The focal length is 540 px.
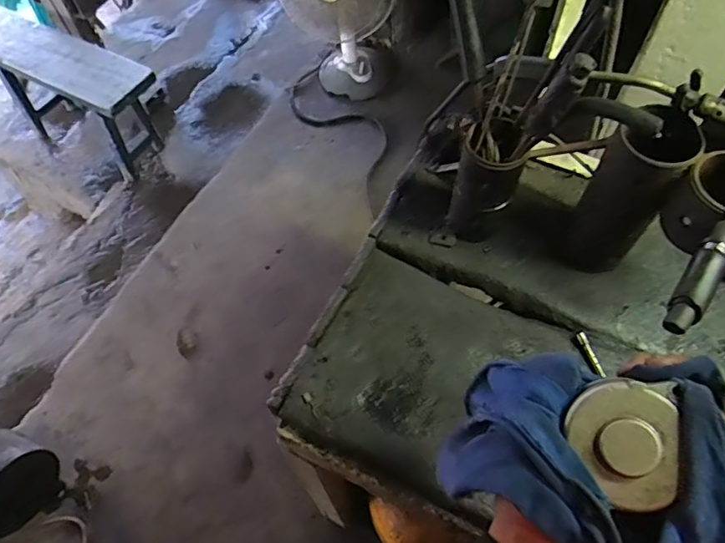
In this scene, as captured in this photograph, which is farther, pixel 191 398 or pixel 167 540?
pixel 191 398

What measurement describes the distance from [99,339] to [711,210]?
1.75m

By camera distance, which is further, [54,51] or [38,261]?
[38,261]

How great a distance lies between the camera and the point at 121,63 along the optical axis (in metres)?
2.21

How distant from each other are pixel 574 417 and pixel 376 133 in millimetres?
1943

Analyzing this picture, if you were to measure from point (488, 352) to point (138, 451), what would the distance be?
1.24 meters

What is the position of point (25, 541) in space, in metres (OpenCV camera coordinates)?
(-0.900, 0.723, 1.458)

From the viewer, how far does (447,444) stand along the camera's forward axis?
55.7 cm

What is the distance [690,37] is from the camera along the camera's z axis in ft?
2.94

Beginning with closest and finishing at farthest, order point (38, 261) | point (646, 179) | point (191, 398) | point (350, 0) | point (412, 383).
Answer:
point (646, 179)
point (412, 383)
point (191, 398)
point (350, 0)
point (38, 261)

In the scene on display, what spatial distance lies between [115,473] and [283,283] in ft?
2.50

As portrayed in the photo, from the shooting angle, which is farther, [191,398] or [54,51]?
[54,51]

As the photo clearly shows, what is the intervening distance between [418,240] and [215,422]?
3.338 ft

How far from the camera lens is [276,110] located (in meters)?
2.40

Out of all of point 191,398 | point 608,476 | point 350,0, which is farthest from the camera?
point 350,0

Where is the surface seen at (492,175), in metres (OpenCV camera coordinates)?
(0.160, -0.118, 0.658)

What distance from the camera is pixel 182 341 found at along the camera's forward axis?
173.3 cm

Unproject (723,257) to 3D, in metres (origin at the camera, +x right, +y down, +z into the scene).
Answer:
(0.337, -0.013, 0.494)

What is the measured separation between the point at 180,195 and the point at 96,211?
38.9cm

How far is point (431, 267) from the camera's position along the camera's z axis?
32.03 inches

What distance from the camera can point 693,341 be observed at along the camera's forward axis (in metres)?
0.71

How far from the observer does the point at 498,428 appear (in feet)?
1.19

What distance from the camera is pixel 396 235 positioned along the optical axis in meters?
0.82
